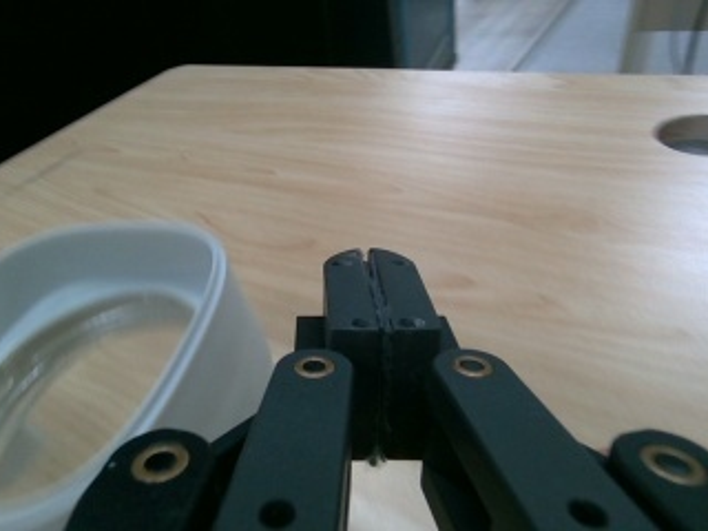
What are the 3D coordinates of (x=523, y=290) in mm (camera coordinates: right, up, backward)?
(77, -12, -224)

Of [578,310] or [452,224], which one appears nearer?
[578,310]

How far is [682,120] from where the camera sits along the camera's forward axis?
310mm

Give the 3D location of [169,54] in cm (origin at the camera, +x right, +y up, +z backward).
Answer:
(-43.3, 49.6, -109.9)

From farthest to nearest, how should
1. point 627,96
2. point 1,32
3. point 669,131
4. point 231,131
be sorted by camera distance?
point 1,32
point 231,131
point 627,96
point 669,131

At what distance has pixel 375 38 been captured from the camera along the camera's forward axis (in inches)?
57.36

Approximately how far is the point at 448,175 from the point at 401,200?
0.118 ft

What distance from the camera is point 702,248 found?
226 mm

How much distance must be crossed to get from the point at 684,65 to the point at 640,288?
1.409m

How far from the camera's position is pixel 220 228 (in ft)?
1.000

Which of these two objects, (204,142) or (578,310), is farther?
(204,142)

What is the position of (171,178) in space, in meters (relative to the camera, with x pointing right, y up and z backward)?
(-0.143, 0.069, -0.369)

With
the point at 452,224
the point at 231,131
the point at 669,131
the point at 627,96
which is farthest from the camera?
the point at 231,131

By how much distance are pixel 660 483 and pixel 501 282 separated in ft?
0.590

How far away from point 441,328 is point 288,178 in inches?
10.51

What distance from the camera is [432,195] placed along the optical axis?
0.961 feet

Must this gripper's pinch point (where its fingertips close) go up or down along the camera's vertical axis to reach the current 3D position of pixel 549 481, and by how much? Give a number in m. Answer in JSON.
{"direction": "down", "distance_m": 0.016}

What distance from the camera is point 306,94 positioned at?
449 millimetres

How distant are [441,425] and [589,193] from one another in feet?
0.785

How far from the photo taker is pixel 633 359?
0.189 m

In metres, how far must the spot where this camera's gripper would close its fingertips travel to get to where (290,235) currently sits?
0.179

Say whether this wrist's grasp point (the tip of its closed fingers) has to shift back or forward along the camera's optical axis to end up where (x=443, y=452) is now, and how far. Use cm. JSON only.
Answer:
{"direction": "back", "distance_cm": 3.9}

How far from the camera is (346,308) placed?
0.087 meters

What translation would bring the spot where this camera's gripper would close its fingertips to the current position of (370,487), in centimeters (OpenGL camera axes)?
(0.3, -7.1, -5.4)

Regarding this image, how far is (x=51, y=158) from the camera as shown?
444 millimetres

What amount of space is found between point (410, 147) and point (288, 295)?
0.510ft

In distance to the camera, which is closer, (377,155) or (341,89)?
(377,155)
